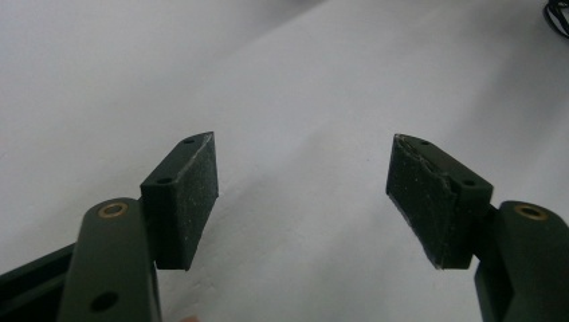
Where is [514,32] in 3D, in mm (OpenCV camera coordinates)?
(168, -94, 211)

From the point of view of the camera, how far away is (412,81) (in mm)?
175

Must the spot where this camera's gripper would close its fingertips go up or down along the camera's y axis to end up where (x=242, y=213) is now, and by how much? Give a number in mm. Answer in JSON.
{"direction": "down", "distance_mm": 28}

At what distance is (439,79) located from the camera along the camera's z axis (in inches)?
7.07

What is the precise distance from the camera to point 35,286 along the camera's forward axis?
0.193 ft

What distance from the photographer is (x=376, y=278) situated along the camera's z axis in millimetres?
125

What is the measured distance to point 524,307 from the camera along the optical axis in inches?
1.90

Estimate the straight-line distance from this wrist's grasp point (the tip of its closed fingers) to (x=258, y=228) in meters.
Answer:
0.041

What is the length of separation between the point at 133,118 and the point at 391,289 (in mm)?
139

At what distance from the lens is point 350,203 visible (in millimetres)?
137

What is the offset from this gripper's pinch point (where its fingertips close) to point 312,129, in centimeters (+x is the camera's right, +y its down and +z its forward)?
(0.9, -1.2, 4.3)

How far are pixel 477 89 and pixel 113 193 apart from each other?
0.211 metres

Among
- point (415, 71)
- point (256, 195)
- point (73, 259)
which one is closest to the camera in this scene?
point (73, 259)

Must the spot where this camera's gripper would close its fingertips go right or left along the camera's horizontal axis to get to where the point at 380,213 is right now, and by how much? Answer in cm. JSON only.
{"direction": "right", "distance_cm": 4.0}

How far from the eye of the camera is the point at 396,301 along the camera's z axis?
0.122 m

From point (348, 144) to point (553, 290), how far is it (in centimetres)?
10.6

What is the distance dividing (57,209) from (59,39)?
0.091 meters

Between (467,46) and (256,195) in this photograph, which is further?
(467,46)

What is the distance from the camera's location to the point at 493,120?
17.3 centimetres

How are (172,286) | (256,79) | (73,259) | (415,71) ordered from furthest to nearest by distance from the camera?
(415,71) → (256,79) → (172,286) → (73,259)

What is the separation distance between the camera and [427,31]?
0.644 feet

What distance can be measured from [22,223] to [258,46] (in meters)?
0.137

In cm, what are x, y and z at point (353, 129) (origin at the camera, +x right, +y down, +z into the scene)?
(3.6, -1.7, 15.4)

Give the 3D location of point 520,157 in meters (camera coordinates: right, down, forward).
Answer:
(0.134, -0.002, 0.165)

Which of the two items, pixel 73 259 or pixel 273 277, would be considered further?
pixel 273 277

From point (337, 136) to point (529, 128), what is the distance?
0.407 feet

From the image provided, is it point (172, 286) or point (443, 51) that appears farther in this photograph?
point (443, 51)
